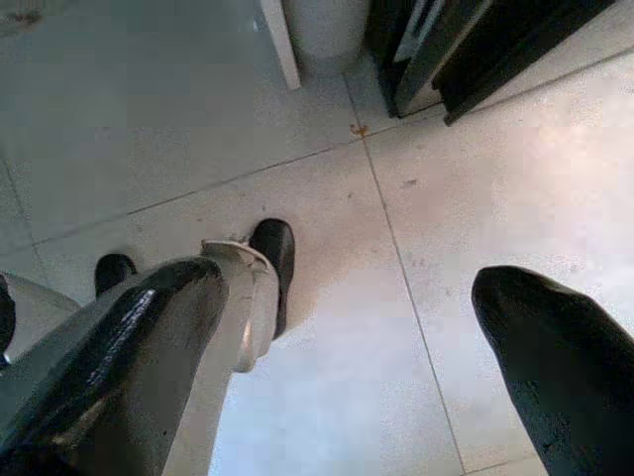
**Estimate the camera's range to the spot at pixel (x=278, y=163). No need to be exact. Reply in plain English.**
631 mm or so.

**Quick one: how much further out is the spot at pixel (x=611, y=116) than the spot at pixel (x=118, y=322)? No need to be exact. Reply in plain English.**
543 mm behind.

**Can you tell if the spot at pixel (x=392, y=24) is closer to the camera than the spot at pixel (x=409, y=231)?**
yep

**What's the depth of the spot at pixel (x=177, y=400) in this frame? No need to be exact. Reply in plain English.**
That's 79 mm.

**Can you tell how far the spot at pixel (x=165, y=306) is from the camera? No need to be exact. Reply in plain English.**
The depth is 71 mm.

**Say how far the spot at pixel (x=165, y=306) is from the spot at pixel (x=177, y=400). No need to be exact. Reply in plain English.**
It comes to 21 mm.

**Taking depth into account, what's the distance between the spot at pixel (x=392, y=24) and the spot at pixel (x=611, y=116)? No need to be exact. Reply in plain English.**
About 395 mm, straight-line.

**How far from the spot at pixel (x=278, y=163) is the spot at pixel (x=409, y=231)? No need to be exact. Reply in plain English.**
The distance is about 232 mm.

